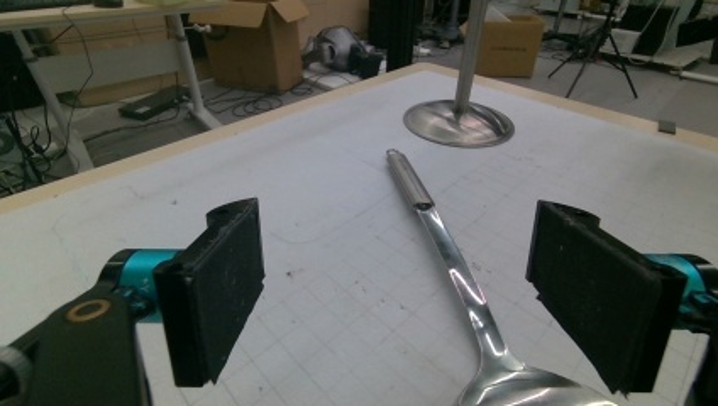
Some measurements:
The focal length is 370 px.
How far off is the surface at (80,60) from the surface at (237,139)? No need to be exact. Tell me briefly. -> I'd say 62 in.
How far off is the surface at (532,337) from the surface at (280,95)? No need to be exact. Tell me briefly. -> I'd say 89 in.
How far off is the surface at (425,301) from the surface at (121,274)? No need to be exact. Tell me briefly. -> I'd say 9 in.
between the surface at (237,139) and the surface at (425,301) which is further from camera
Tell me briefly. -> The surface at (237,139), it's more distant.
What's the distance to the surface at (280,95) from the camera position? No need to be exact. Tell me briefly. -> Roughly 90 in from the viewpoint.
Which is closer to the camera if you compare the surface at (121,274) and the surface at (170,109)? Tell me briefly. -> The closer one is the surface at (121,274).
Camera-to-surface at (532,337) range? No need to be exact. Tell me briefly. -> I'd estimate 9 in.
